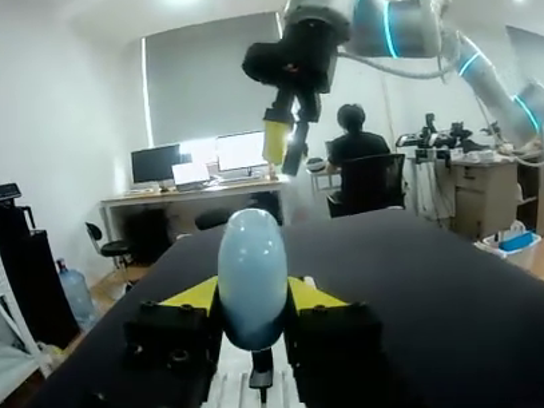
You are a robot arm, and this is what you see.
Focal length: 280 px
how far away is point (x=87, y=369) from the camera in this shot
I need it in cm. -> roughly 24.0 cm
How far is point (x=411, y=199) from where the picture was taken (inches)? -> roughly 97.1 in
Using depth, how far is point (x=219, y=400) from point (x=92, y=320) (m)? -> roughly 1.838 m
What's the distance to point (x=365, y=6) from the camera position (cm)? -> roughly 32.9 cm
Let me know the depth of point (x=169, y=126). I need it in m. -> roughly 2.676 m
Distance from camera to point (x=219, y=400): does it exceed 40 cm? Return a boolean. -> false
